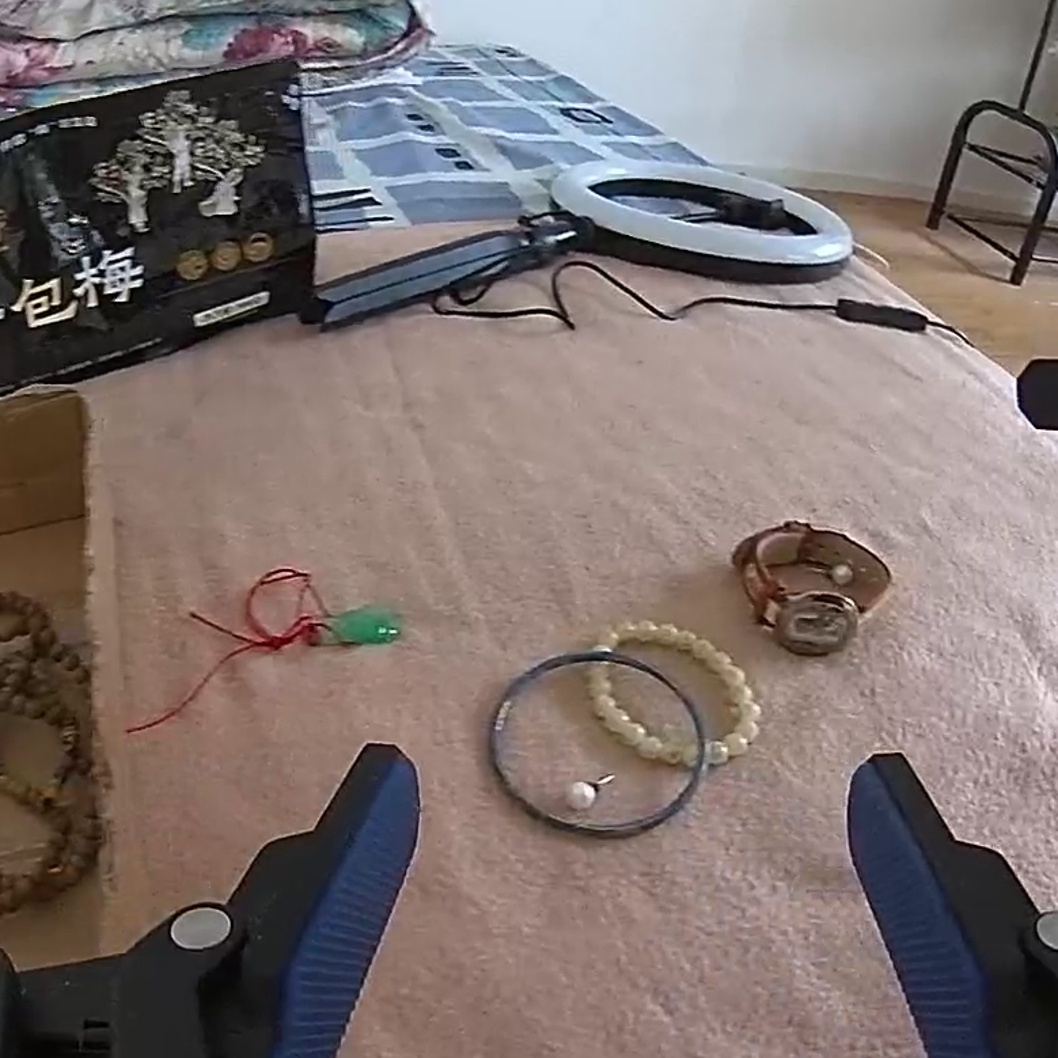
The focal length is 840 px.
Prompt: In a mirrored copy of this image, which would be further left, the green charm or the red watch?
Response: the red watch

Prompt: In a swap of the green charm and the red watch, is the green charm's trip across the image toward the right or left?
Response: right

